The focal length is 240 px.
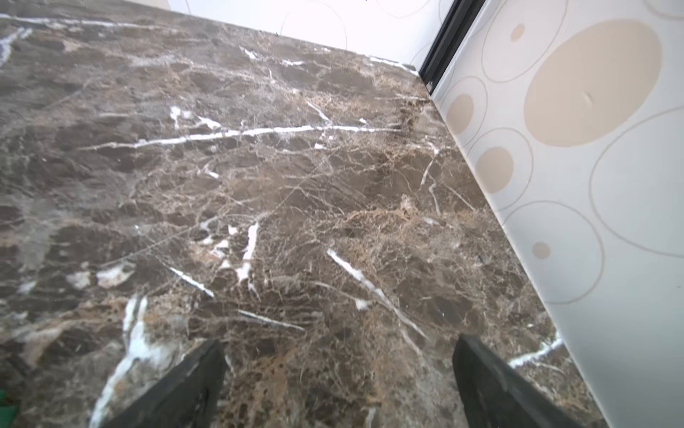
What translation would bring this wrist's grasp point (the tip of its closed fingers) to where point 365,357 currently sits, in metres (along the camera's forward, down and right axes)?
(0.051, 0.032, 0.014)

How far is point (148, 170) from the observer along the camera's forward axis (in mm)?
173

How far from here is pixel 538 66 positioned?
0.915ft

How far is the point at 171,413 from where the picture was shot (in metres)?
0.067

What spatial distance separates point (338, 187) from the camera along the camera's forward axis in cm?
21.1

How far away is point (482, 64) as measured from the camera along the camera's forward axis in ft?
1.149

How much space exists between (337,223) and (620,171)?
255 millimetres

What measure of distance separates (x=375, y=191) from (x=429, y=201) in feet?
0.183

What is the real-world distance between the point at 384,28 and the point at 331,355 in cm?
42.8

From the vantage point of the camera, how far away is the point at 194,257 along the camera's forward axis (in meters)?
0.150

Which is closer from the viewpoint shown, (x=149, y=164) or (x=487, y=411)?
(x=487, y=411)

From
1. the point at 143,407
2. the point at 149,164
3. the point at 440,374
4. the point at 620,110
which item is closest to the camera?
the point at 143,407

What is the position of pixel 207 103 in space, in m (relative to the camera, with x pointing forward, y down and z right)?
(0.224, -0.096, -0.126)

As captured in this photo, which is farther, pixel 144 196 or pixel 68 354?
pixel 144 196

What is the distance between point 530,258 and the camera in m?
0.276

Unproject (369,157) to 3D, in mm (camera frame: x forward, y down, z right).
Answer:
(243, -52, 29)

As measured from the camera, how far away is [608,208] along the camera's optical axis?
21.9cm

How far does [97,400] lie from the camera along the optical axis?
10.8 cm

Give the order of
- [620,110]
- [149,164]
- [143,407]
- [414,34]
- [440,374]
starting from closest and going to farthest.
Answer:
[143,407] → [440,374] → [149,164] → [620,110] → [414,34]

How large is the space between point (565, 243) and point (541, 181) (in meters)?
0.067

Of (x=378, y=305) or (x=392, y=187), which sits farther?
(x=392, y=187)

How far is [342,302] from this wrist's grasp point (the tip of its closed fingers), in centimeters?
6.4

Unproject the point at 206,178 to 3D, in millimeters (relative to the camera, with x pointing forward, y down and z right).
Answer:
(182, -24, -103)

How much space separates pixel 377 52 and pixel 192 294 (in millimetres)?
420

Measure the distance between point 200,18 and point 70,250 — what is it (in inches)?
11.68

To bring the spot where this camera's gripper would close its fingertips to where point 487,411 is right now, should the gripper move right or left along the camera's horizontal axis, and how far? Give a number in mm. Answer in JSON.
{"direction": "right", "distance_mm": 47}

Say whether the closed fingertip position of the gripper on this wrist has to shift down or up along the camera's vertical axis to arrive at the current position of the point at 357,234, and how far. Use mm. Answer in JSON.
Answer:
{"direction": "up", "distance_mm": 34}
